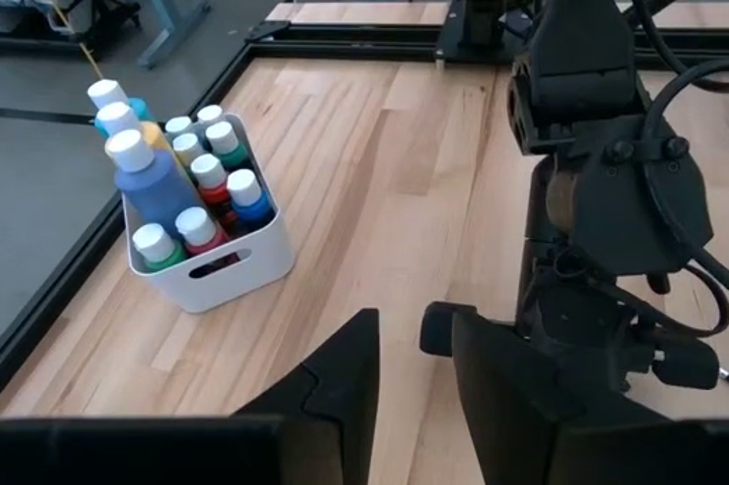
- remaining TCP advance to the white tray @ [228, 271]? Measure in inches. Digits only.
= 11.3
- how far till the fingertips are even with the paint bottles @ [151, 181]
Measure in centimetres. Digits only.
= 26.5
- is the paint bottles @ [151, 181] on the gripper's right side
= nope
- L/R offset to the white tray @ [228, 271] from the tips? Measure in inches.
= left 5.8
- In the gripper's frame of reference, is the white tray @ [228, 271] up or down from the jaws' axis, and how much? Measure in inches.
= down 4.0
